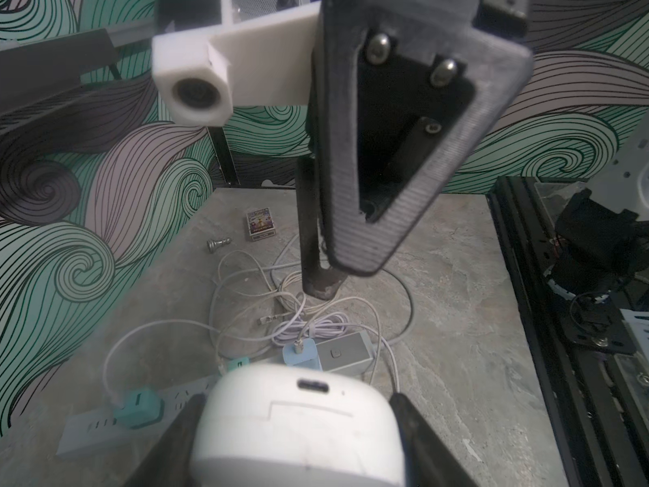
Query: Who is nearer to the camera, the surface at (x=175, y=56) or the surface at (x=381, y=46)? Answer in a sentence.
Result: Between the surface at (x=175, y=56) and the surface at (x=381, y=46), the lens is nearest to the surface at (x=381, y=46).
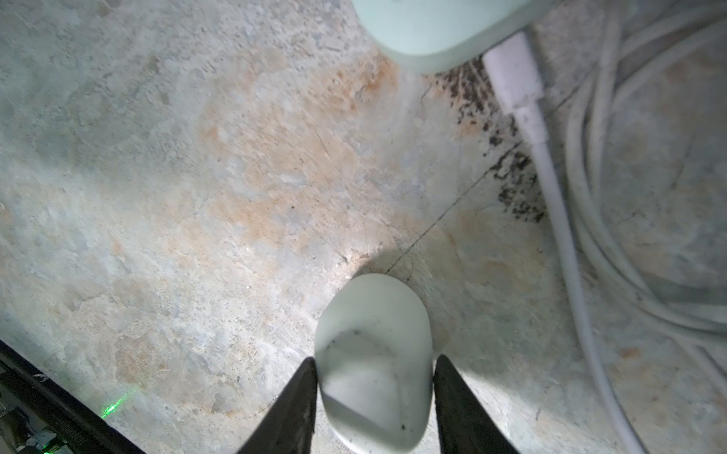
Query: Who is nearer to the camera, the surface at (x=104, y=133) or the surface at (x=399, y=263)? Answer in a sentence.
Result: Between the surface at (x=104, y=133) and the surface at (x=399, y=263), the lens is nearest to the surface at (x=399, y=263).
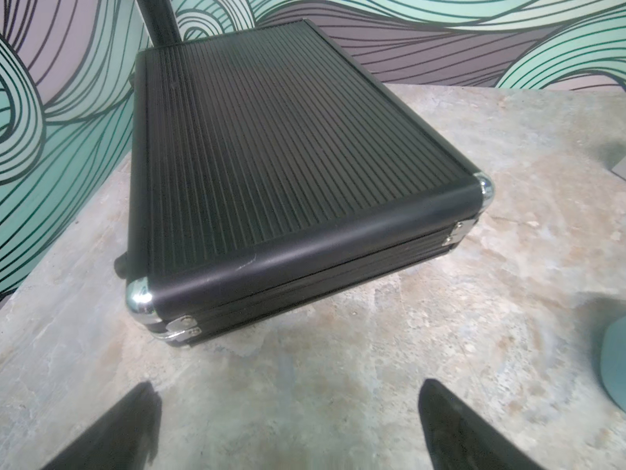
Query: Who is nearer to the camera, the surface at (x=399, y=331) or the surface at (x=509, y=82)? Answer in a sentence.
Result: Between the surface at (x=399, y=331) and the surface at (x=509, y=82), the lens is nearest to the surface at (x=399, y=331).
